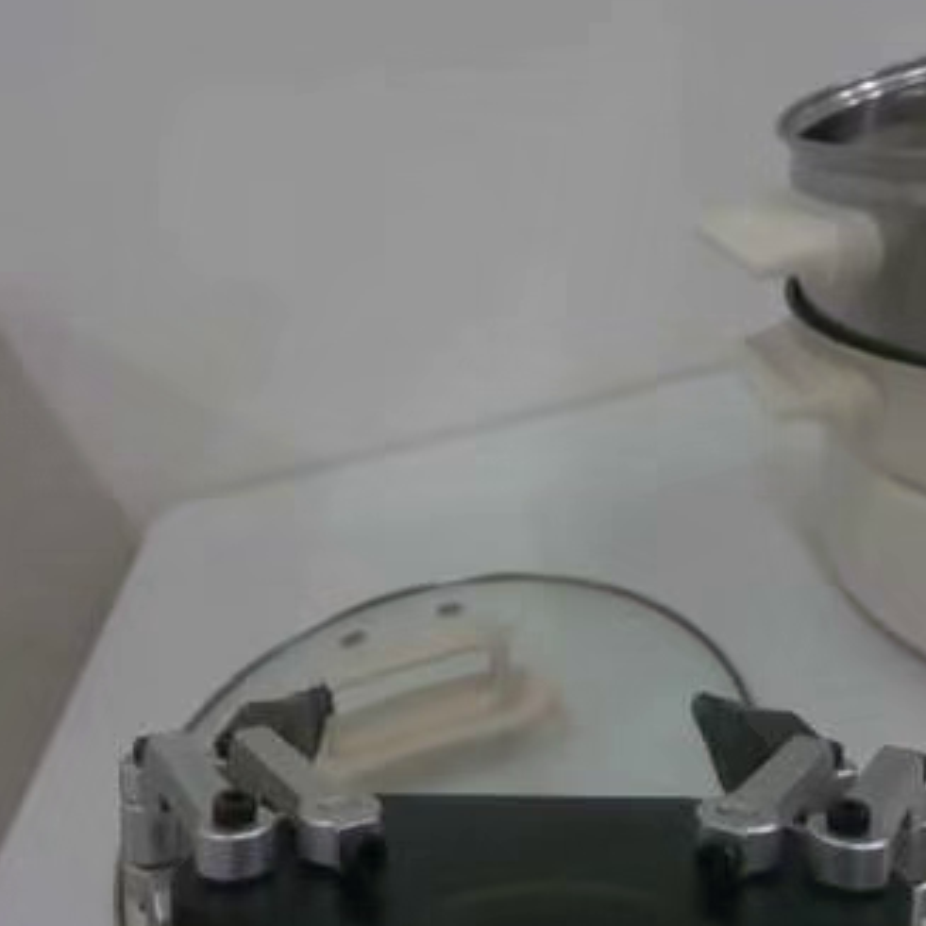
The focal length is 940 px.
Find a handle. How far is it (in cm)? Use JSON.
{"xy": [811, 386], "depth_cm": 37.0}
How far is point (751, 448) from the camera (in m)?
0.599
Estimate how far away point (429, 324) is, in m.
0.683
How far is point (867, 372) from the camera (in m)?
0.354
